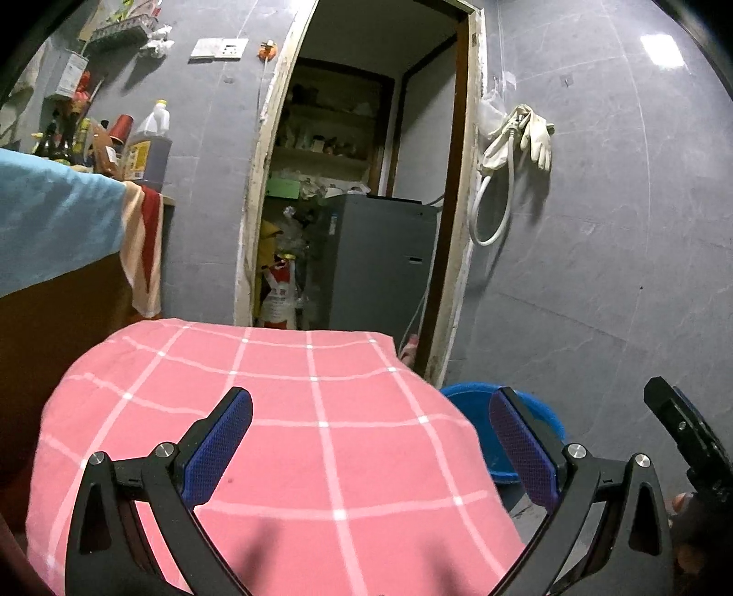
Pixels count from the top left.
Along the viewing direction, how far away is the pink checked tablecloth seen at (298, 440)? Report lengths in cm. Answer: 22.6
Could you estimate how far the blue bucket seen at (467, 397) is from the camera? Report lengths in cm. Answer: 53.8
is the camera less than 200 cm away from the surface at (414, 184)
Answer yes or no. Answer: Yes
